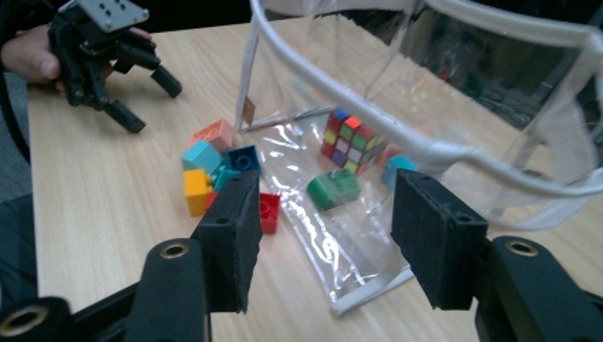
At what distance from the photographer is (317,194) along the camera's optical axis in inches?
12.41

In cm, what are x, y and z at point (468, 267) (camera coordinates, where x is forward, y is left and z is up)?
(7.1, -3.9, -2.2)

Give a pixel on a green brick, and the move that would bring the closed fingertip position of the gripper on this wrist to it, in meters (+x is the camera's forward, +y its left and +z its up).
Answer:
(334, 188), offset (0.203, -0.026, -0.011)

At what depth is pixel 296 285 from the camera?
0.855ft

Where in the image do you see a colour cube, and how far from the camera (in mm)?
(351, 140), 331 mm

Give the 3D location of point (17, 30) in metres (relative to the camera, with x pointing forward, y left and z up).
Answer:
(0.347, 0.318, 0.158)

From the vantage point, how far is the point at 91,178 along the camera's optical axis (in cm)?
31.0

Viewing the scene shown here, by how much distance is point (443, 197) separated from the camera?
0.263ft

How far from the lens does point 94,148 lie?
0.34m

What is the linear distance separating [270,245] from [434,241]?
0.731 ft

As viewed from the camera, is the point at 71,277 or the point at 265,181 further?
the point at 265,181

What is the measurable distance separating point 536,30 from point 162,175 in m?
0.33

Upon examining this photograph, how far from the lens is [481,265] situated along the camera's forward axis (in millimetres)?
68

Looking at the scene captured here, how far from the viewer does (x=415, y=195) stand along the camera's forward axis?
8.5 cm

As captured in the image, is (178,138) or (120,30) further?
(178,138)

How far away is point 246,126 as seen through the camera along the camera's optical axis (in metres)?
0.39

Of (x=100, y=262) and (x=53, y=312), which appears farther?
(x=100, y=262)

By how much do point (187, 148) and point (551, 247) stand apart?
0.41 m

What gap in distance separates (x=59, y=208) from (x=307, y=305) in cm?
24.2
